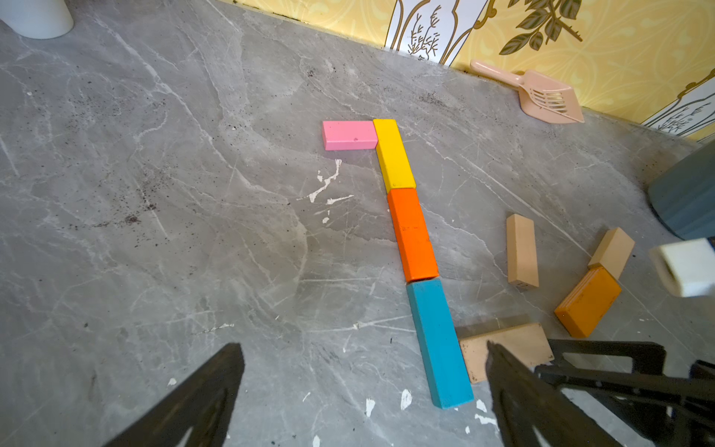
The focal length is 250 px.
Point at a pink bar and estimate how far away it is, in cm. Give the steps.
Position in the image: (346, 135)
Edges: (323, 135), (376, 135)
Size in the image = 376 − 323 = 53 px
Actual size ≈ 6.1 cm
Distance = focal length × actual size ÷ size in the image = 250 × 6.1 ÷ 53 = 28.8 cm
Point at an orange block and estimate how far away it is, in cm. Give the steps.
Position in the image: (406, 210)
Edges: (402, 188), (423, 279)
Size in the image = √((423 − 402)² + (279 − 188)²) = 93 px
Actual size ≈ 8.9 cm
Distance = focal length × actual size ÷ size in the image = 250 × 8.9 ÷ 93 = 23.9 cm
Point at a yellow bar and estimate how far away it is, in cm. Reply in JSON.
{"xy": [398, 177], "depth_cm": 27.1}
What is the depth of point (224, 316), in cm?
19.2
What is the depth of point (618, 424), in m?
0.227
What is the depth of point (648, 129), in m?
0.475
